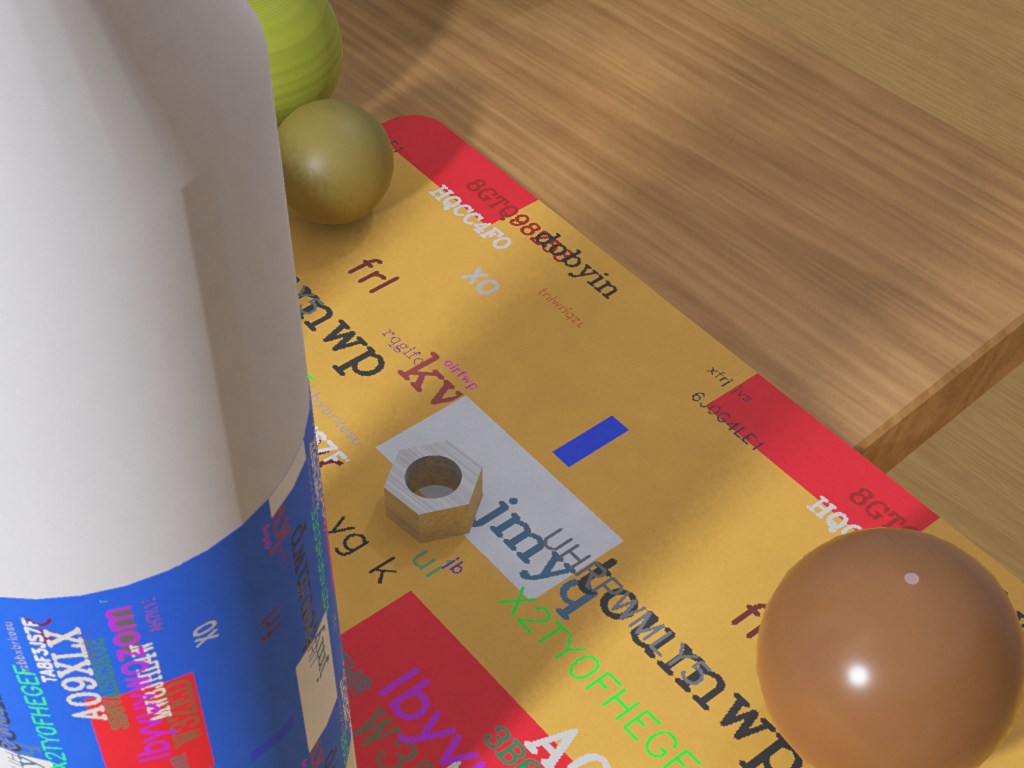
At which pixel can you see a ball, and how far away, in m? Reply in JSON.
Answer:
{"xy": [334, 161], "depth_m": 0.567}

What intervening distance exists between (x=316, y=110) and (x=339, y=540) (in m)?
0.157

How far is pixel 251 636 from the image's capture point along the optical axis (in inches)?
12.84

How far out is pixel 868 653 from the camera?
0.400 metres

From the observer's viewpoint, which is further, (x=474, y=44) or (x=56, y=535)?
(x=474, y=44)

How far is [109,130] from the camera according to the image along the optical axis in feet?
0.790

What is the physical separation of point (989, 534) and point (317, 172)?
1270 millimetres

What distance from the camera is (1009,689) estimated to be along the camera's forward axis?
40.7 centimetres

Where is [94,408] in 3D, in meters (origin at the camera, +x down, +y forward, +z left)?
(0.004, 0.265, 0.065)

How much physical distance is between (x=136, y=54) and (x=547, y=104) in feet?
1.363

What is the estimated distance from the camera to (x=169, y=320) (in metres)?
0.262

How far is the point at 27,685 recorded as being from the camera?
0.313 m

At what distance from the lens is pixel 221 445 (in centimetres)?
28.8

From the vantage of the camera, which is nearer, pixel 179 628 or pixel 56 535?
pixel 56 535

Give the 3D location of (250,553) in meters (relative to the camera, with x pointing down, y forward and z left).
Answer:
(0.031, 0.312, 0.048)

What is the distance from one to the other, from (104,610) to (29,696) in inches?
1.22

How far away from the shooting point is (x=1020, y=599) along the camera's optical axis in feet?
1.591

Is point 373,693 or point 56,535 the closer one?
point 56,535
